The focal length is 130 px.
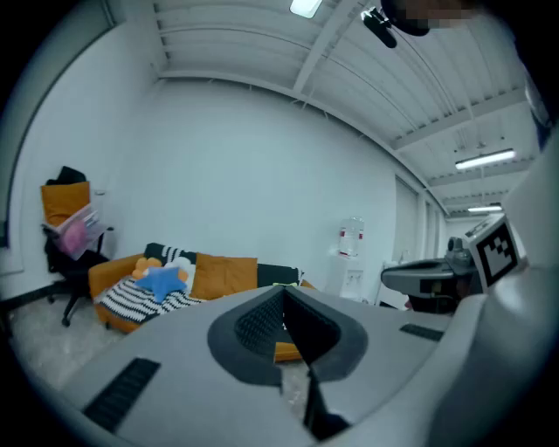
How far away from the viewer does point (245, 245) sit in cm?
120.4

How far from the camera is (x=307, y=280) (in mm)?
1344

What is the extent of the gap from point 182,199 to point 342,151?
1938 mm

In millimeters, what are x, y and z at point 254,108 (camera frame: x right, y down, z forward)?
(-297, -1331, 1233)

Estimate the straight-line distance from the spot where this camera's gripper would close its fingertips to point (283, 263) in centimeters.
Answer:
122.9

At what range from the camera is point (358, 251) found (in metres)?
1.281

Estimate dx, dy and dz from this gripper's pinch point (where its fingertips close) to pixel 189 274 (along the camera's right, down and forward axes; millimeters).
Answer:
(-752, 370, 803)

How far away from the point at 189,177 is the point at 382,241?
2.537 meters

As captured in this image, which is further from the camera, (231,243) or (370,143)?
(370,143)

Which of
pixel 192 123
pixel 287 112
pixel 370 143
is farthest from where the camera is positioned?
pixel 370 143

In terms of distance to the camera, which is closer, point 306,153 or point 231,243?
point 231,243

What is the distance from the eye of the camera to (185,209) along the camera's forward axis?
1064mm

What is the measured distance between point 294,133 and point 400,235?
8.093ft

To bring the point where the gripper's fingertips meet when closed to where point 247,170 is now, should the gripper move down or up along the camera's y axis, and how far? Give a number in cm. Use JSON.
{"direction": "up", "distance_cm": 56.8}

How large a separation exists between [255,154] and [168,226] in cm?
110.7

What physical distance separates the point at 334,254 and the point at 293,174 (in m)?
0.994

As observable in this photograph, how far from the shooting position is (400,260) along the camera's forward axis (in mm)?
1765

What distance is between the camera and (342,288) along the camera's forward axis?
1.156 meters

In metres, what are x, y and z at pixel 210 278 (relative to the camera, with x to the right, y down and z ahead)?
(-0.518, 0.420, 0.877)

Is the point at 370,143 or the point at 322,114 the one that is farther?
the point at 370,143

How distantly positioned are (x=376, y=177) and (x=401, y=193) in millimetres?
991

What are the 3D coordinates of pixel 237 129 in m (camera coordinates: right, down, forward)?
(-0.456, -0.992, 1.189)

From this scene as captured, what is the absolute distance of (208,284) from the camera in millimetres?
850

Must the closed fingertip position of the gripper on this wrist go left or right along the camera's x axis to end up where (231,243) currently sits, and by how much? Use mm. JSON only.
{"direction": "left", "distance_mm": 455}

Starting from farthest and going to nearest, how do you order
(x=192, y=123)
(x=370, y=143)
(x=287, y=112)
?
(x=370, y=143), (x=287, y=112), (x=192, y=123)

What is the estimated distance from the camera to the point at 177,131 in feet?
3.337

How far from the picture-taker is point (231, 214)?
1.179 metres
